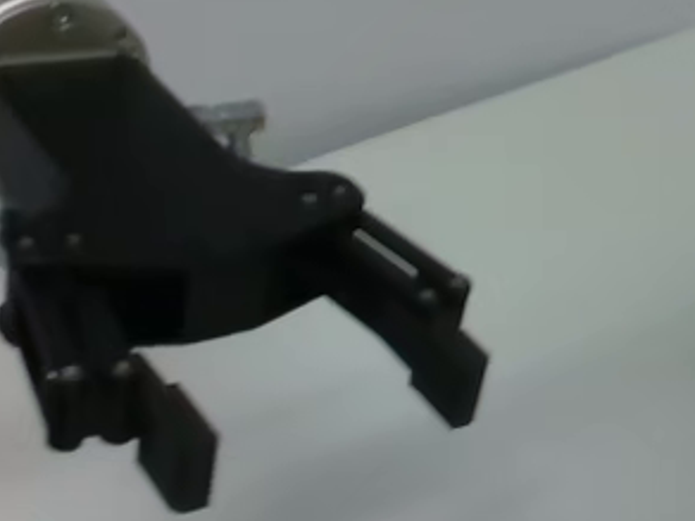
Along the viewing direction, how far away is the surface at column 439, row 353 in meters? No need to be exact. 0.35
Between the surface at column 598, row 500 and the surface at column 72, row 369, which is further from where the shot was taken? surface at column 598, row 500
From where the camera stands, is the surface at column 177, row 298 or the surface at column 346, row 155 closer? surface at column 177, row 298
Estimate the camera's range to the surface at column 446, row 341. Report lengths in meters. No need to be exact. 0.35
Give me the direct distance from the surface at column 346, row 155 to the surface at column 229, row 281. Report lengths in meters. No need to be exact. 0.52
